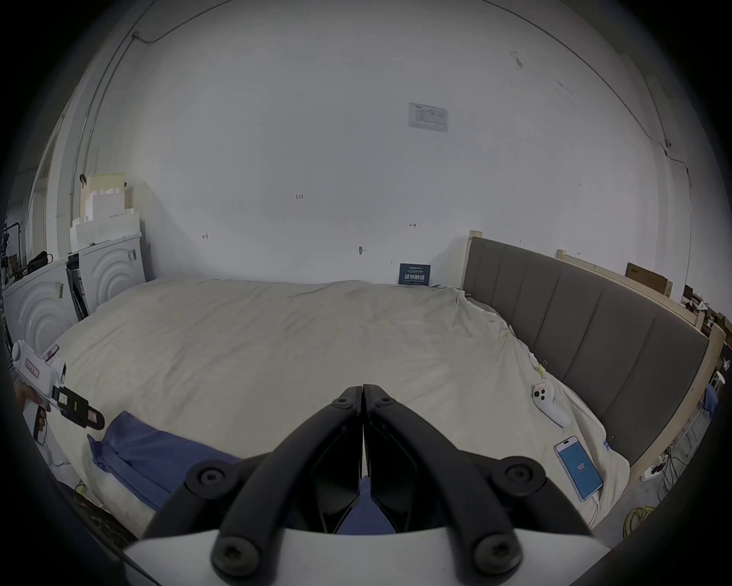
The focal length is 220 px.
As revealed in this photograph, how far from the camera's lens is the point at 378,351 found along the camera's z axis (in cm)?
57.9

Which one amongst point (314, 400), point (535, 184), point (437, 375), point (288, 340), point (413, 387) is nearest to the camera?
point (314, 400)

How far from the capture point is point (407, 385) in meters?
0.455

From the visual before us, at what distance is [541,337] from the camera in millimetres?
501

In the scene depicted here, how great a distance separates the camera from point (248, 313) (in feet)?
2.405

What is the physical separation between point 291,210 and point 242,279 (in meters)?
0.516

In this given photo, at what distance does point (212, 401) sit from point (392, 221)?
3.540ft

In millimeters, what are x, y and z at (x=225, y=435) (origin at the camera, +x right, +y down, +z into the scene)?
(-260, 261, 286)

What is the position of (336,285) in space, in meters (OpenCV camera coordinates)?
(-0.153, -0.044, 1.104)

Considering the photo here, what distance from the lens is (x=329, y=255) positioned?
1159mm

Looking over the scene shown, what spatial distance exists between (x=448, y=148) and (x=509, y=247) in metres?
0.668

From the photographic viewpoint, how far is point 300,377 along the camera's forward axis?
46.2 centimetres

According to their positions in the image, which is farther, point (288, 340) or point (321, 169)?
point (321, 169)

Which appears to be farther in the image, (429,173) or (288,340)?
(429,173)

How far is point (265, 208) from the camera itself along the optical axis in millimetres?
1056

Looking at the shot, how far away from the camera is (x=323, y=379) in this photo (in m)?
0.466

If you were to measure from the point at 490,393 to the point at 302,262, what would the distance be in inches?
42.11

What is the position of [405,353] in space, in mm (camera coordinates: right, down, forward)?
(106, 162, 571)

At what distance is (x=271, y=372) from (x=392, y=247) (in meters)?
0.899

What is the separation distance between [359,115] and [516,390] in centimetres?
133.9

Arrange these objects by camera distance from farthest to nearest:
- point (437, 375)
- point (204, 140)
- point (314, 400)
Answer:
point (204, 140) > point (437, 375) > point (314, 400)

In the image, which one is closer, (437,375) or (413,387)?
(413,387)

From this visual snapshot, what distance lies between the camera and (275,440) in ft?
0.998
